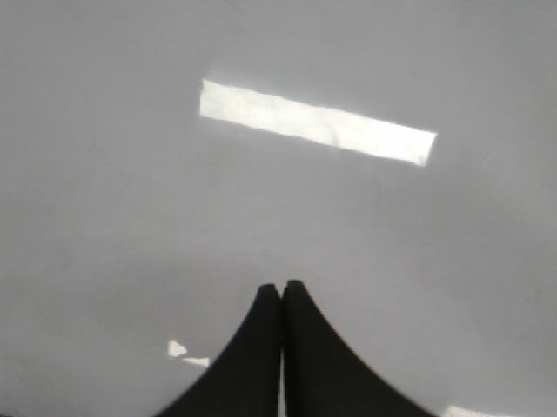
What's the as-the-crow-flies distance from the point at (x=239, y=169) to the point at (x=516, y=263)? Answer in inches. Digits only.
5.6
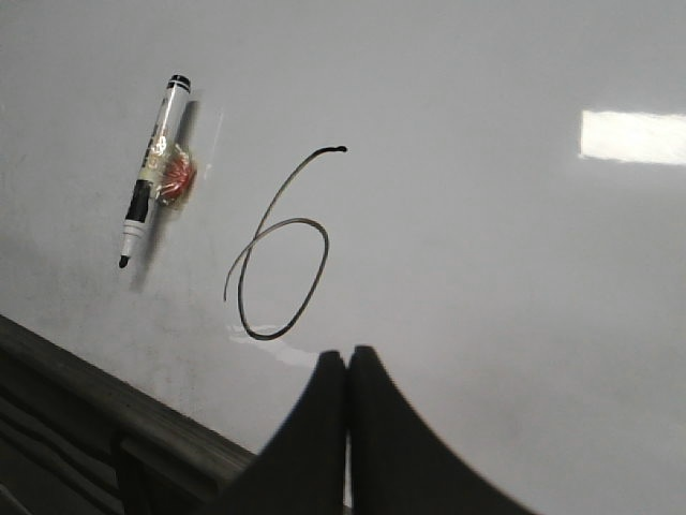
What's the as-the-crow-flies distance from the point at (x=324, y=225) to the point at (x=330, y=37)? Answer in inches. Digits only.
5.4
